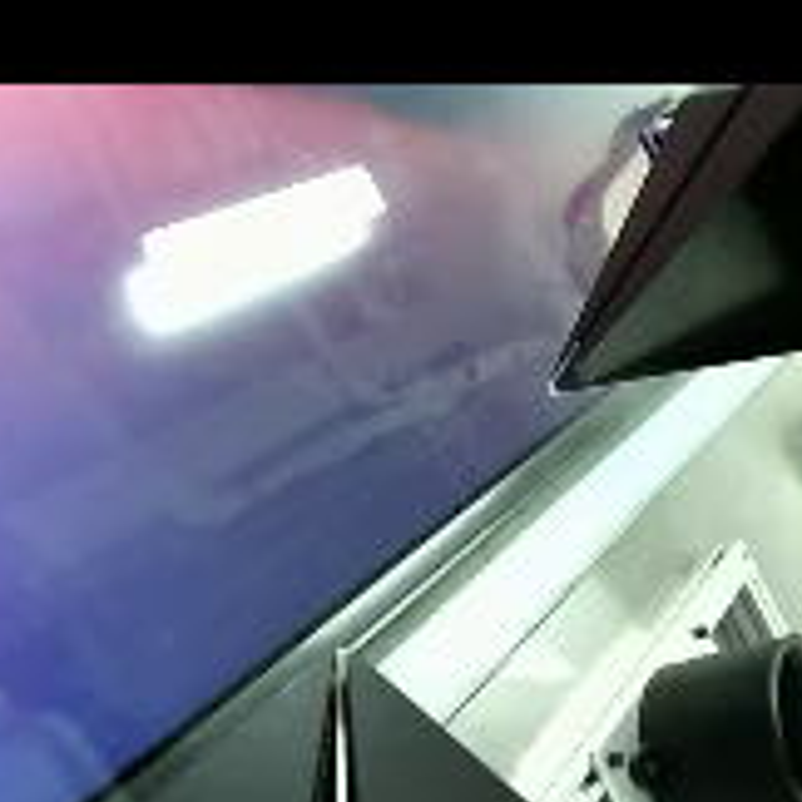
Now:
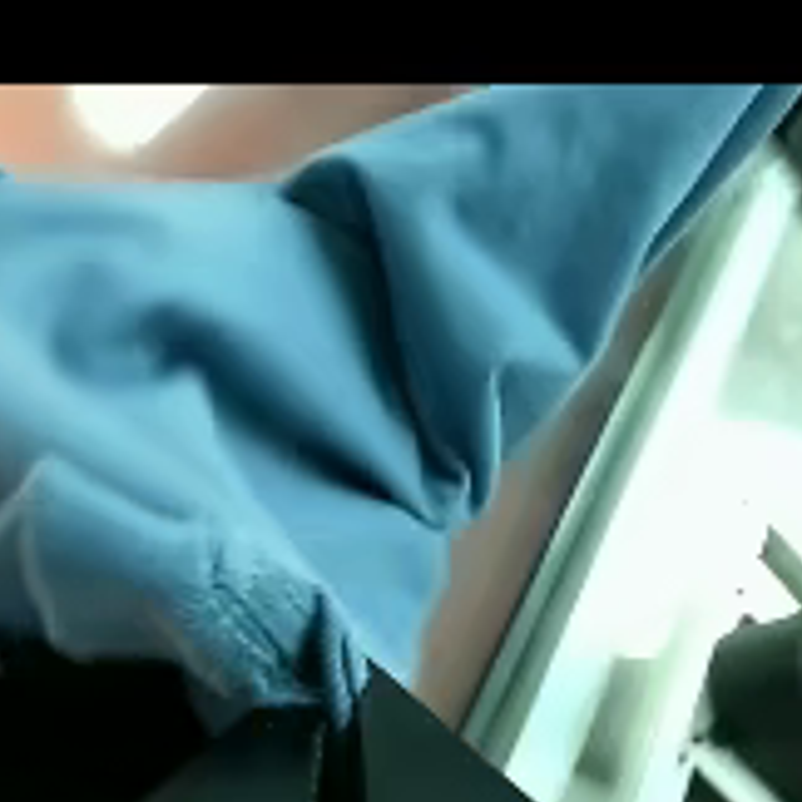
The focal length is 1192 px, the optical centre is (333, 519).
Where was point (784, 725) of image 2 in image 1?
[733, 759]
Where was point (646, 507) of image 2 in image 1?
[611, 500]
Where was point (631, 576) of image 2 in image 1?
[576, 560]
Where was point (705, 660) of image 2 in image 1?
[640, 686]
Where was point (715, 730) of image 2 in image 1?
[639, 762]
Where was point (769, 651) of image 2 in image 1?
[731, 667]
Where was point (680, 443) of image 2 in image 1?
[665, 459]
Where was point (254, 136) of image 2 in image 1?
out of view
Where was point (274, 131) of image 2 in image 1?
out of view
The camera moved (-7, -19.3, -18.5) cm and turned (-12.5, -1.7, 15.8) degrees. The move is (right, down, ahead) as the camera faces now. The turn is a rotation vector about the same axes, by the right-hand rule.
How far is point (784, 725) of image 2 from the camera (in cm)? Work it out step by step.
Match in image 1: (733, 759)
Lens distortion: small
With the camera's turn undone = (733, 759) rotated by (12.5, 1.7, -15.8) degrees = (783, 378)
Disparity in y = 378 - 725 = -347 px
Pixels from centre = 378 - 519 = -141 px
Depth = (focal length * move down - pixels from centre * move ahead) / disparity = (1192 * (-19.3) - (-141) * (-18.5)) / (-347) = (-23005.6 - 2608.5) / (-347) = -25614.1 / (-347) = 73.8 cm
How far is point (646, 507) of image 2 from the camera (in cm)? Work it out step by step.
Match in image 1: (611, 500)
Lens distortion: small
With the camera's turn undone = (611, 500) rotated by (12.5, 1.7, -15.8) degrees = (606, 152)
Disparity in y = 152 - 507 = -355 px
Pixels from centre = 152 - 519 = -367 px
Depth = (focal length * move down - pixels from centre * move ahead) / disparity = (1192 * (-19.3) - (-367) * (-18.5)) / (-355) = (-23005.6 - 6789.5) / (-355) = -29795.1 / (-355) = 83.9 cm
